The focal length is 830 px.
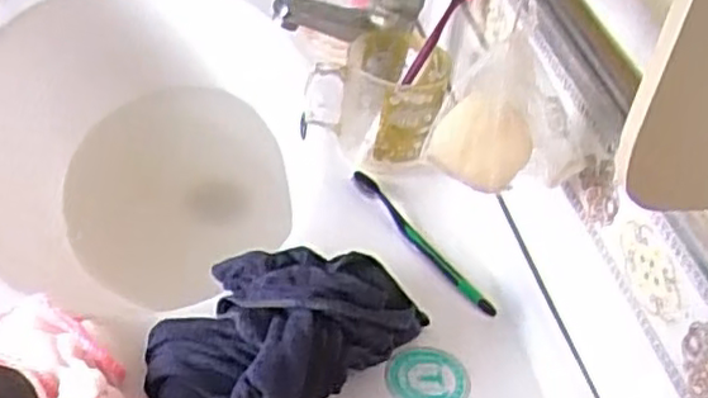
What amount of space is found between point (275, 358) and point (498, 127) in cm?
19.4

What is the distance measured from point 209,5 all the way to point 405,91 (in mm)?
370

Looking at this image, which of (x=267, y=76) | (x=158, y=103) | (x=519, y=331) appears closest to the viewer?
(x=519, y=331)

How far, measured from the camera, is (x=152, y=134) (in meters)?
0.995

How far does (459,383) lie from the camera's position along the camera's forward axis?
54.7 cm

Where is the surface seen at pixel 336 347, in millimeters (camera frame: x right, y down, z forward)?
(-11, 90, 501)

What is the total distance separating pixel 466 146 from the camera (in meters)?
0.520

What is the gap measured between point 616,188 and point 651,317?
0.265 ft

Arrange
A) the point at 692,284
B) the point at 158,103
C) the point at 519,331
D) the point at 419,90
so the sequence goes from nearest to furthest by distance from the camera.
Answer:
1. the point at 692,284
2. the point at 519,331
3. the point at 419,90
4. the point at 158,103

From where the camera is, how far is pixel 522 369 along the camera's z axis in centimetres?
55.2

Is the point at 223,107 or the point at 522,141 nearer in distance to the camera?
the point at 522,141

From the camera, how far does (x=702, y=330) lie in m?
0.421

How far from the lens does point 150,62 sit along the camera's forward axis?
96.3 centimetres

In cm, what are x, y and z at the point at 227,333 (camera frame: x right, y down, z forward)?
(-7.9, 8.4, 51.3)

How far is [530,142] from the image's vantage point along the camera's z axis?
0.513 m

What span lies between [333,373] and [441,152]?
0.154m

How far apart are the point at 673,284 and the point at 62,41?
0.745 metres

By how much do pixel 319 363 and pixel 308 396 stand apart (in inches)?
0.93

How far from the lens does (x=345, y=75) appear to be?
27.65 inches

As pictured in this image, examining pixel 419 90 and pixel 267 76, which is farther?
pixel 267 76

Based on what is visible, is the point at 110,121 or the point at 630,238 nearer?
the point at 630,238

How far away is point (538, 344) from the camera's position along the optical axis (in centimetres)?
57.1

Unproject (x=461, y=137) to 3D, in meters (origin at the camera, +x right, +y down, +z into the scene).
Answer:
(0.067, -0.038, 0.517)
